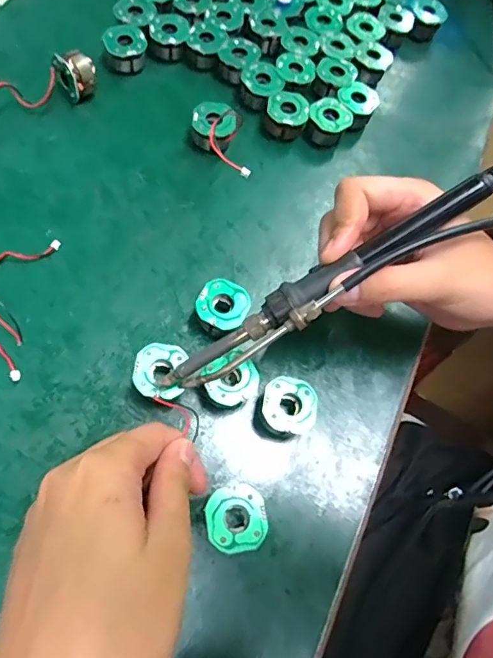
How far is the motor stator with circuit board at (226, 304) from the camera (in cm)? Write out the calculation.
Edge pixels: (238, 285), (207, 332)
True span ≈ 3.5 cm
Apparent span = √((238 - 207)² + (332 - 285)²) = 56 px
Focal length ≈ 480 px
Distance from the camera = focal length · true span / apparent span = 480 · 3.5 / 56 = 30.0 cm
